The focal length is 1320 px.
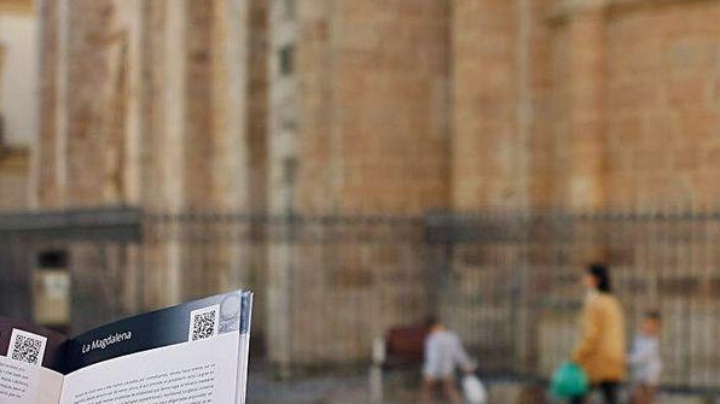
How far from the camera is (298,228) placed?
1734cm

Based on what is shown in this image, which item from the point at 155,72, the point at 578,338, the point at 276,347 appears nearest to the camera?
the point at 578,338

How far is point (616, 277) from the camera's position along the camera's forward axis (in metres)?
15.3

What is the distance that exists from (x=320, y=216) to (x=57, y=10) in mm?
19770

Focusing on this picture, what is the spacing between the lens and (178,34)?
24.0 metres

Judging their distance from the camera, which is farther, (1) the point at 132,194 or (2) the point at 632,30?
(1) the point at 132,194

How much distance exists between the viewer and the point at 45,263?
2418 centimetres

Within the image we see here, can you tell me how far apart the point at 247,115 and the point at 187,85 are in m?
4.16

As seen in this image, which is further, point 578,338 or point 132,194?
point 132,194

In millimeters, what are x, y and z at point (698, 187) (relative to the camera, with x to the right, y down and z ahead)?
(3881, -163, 14823)

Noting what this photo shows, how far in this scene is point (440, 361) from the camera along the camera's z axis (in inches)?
520

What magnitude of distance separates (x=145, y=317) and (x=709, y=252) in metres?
13.4

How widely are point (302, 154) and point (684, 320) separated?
578 centimetres

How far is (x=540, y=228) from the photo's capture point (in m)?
15.9

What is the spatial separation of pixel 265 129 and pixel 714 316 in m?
8.15

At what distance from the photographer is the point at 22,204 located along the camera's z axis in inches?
1794

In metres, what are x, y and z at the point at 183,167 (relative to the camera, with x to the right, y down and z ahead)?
(-3.10, -0.62, 23.52)

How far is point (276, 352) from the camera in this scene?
56.6 feet

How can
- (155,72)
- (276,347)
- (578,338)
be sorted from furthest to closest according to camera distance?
(155,72) → (276,347) → (578,338)

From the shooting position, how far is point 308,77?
17.5m

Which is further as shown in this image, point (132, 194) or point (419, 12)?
point (132, 194)

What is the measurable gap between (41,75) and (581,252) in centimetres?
2310

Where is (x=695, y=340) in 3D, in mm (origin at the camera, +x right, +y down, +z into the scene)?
(3733, 1554, 14448)
